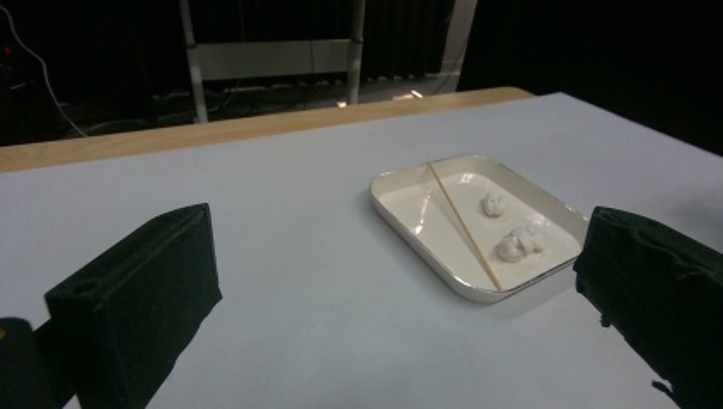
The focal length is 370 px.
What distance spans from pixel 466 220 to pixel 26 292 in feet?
1.01

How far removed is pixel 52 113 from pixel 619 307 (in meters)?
1.92

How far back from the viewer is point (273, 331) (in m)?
0.22

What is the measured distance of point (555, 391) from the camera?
0.663ft

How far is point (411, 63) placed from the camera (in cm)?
251.7

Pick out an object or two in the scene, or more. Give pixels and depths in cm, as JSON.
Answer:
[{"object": "thin stick", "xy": [468, 232], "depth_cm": 30.0}]

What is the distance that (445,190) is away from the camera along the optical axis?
13.85 inches

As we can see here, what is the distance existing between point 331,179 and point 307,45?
5.317ft

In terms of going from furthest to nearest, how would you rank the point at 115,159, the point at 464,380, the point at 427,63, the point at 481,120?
the point at 427,63 > the point at 481,120 > the point at 115,159 > the point at 464,380

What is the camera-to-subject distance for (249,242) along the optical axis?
0.896ft

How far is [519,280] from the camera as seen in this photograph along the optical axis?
265 mm

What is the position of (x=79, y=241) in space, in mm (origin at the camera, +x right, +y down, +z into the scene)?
(-198, 25, 258)

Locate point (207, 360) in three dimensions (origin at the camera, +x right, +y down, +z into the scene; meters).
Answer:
(-0.083, 0.084, 0.198)

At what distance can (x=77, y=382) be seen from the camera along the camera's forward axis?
5.6 cm

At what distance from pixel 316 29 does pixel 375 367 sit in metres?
1.94

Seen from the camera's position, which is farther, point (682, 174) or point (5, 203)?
point (682, 174)

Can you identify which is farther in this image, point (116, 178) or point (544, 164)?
point (544, 164)

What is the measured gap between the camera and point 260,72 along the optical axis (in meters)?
1.74
